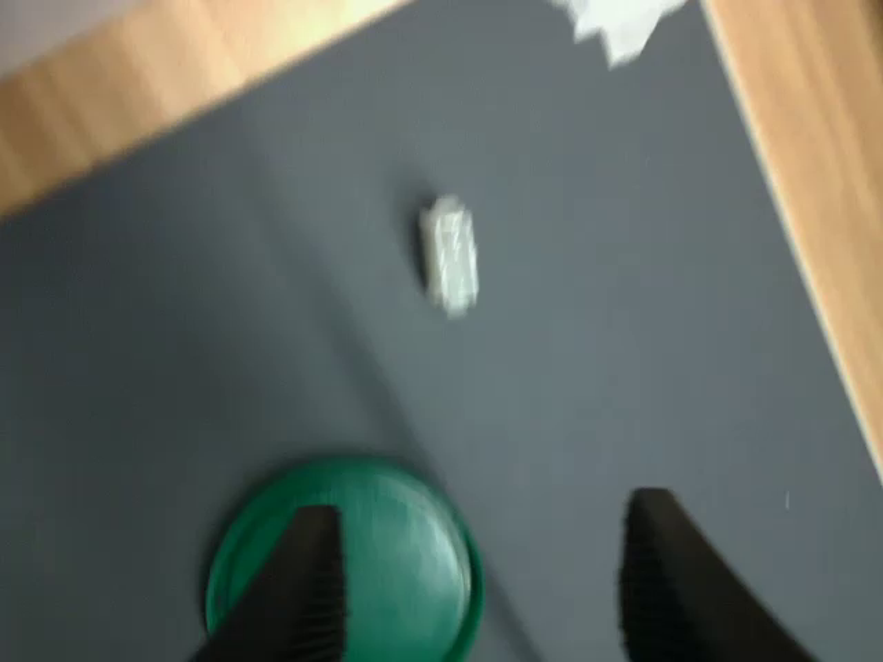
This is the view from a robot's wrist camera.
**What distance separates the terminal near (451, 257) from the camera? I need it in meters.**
It's roughly 0.252 m from the lens.

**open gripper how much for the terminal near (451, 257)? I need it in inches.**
Approximately 0.6 in.

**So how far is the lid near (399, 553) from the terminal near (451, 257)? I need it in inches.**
About 3.8 in, straight-line.

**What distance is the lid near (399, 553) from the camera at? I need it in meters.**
Somewhere near 0.269 m.

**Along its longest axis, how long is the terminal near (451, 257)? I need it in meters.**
Somewhere around 0.037 m.

